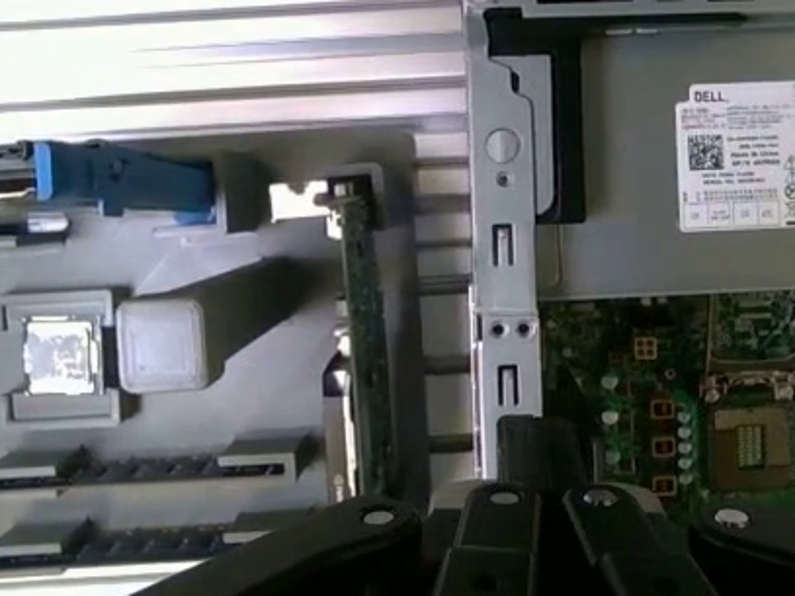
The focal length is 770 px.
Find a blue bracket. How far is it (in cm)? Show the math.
Pixel: (118, 178)
Edges: (121, 213), (126, 148)
Size in the image = √((126 − 121)² + (213 − 148)²) = 65 px
Actual size ≈ 2.2 cm
Depth = focal length × actual size / size in the image = 770 × 2.2 / 65 = 26.1 cm
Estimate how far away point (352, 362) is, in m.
0.30
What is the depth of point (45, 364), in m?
0.36
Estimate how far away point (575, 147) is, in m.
0.21
